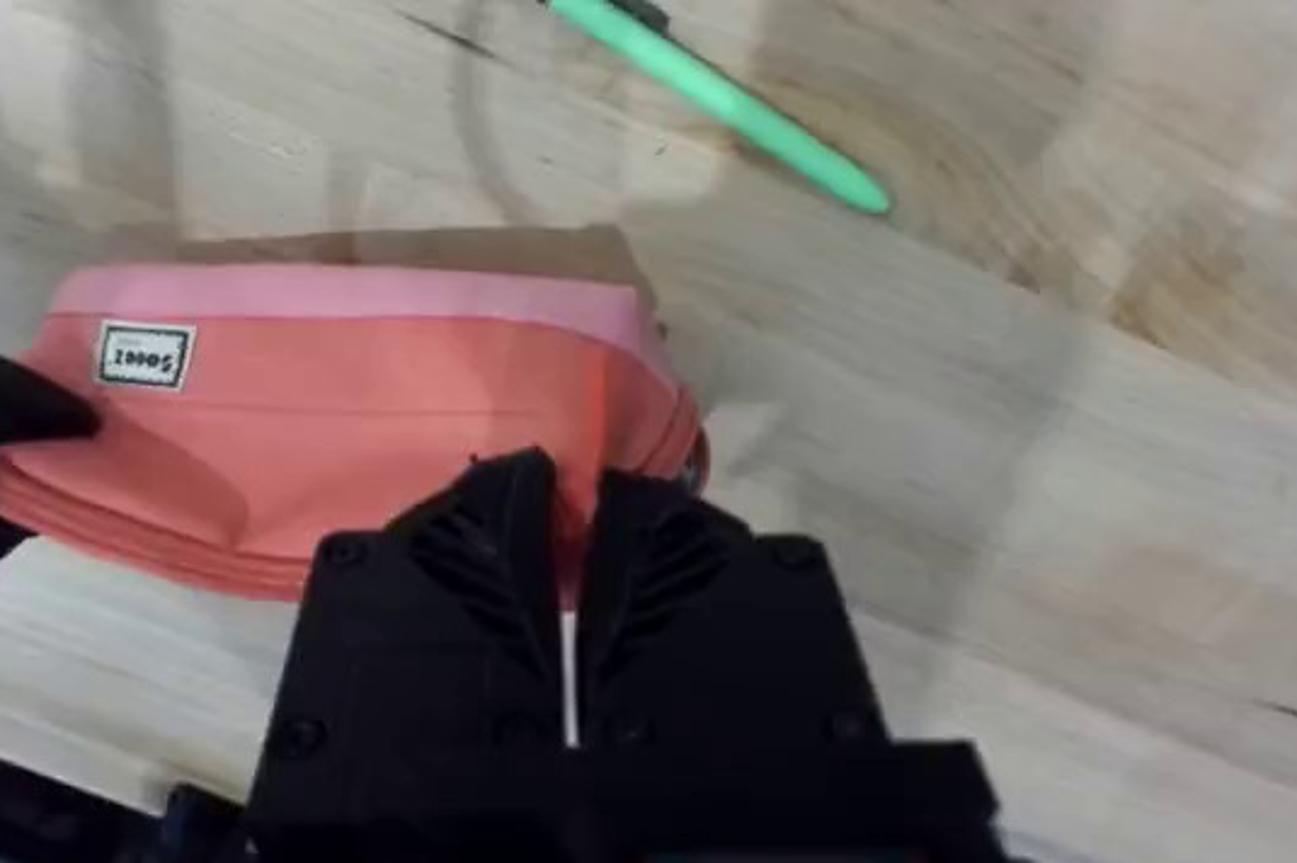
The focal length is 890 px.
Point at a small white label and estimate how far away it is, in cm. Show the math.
Pixel: (144, 350)
Edges: (143, 384), (148, 326)
Span in the image = sqrt((148 - 143)**2 + (384 - 326)**2) = 58 px
Real span ~ 1.8 cm
Distance from the camera = focal length * real span / span in the image = 890 * 1.8 / 58 = 27.6 cm
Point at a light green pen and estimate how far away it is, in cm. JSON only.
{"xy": [638, 37], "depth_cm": 24.5}
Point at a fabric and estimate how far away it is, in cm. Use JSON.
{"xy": [304, 389], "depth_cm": 25.3}
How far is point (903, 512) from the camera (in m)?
0.32
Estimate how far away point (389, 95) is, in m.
0.27
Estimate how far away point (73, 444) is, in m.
0.26
